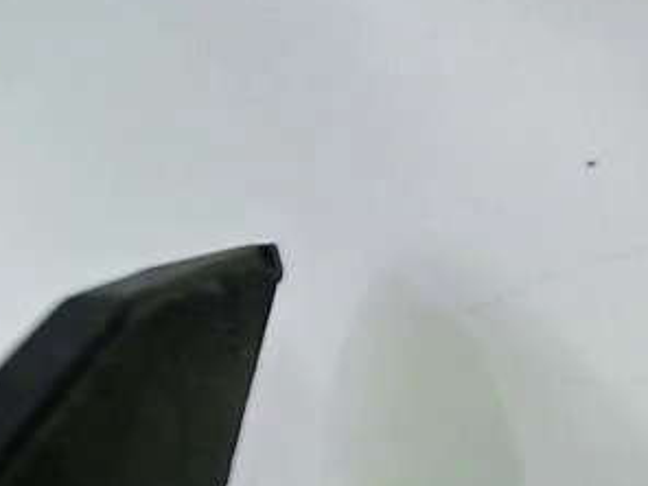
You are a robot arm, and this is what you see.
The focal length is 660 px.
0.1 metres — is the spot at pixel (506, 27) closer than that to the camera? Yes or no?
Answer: no
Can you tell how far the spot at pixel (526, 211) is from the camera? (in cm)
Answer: ~11.8 centimetres
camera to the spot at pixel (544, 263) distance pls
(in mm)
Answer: ~112 millimetres
